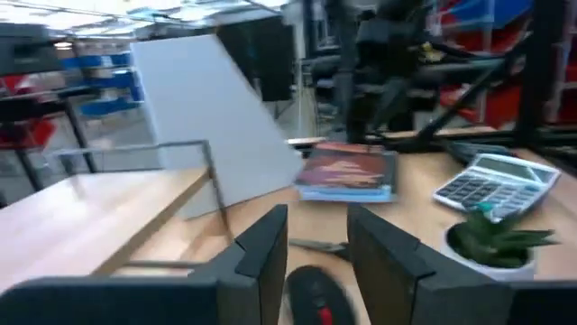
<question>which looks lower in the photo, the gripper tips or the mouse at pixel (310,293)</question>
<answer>the mouse at pixel (310,293)</answer>
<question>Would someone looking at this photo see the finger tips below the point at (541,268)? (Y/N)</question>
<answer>N</answer>
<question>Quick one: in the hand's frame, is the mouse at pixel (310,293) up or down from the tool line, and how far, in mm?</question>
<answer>down: 162 mm</answer>
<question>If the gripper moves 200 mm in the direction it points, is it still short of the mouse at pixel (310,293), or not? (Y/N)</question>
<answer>N</answer>
